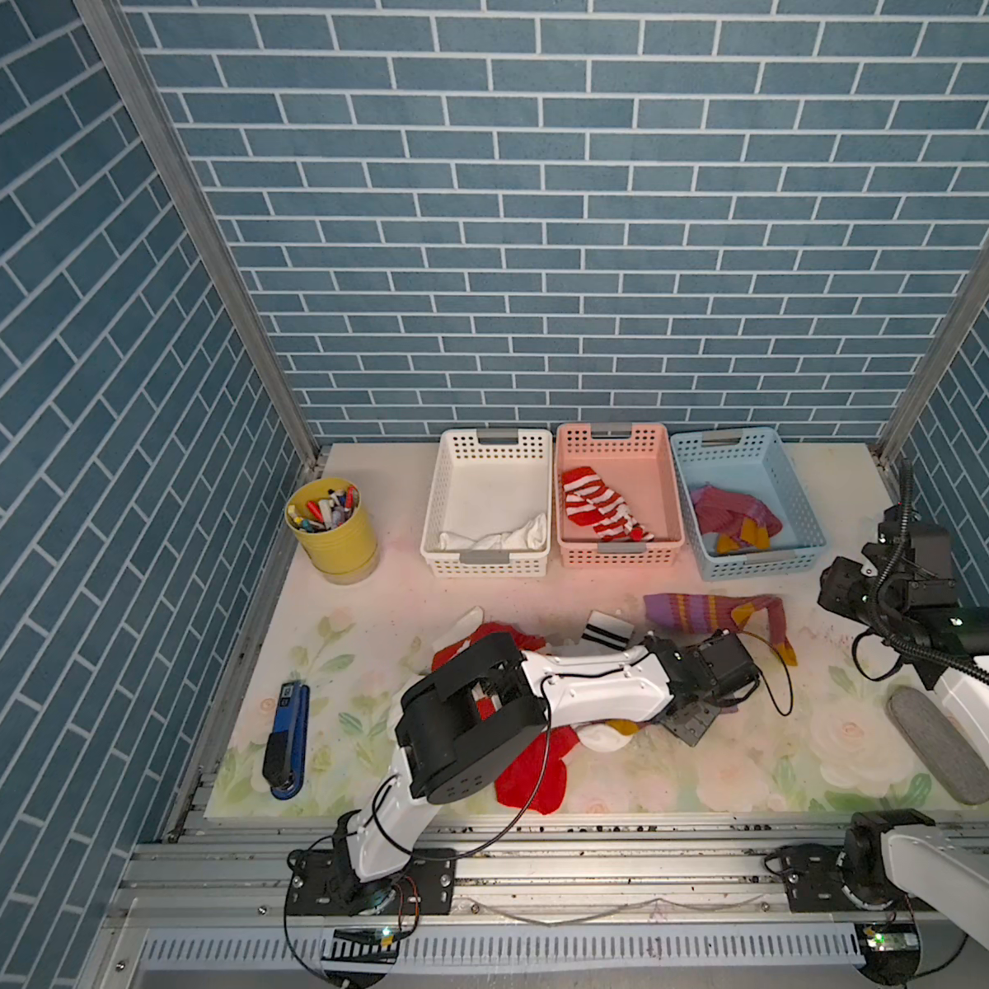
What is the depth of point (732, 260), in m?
0.957
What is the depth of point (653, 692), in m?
0.599
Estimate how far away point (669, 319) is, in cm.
103.5
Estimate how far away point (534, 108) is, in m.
0.792
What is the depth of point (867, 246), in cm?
94.3
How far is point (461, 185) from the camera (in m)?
0.871
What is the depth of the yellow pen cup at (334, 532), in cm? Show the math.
Endpoints: (303, 547), (364, 516)
Real size ≈ 10.3 cm
Apparent size = √((364 − 303)² + (547 − 516)²) = 68 px
Focal length ≈ 610 px
Depth = focal length × real size / apparent size = 610 × 10.3 / 68 = 92.4 cm
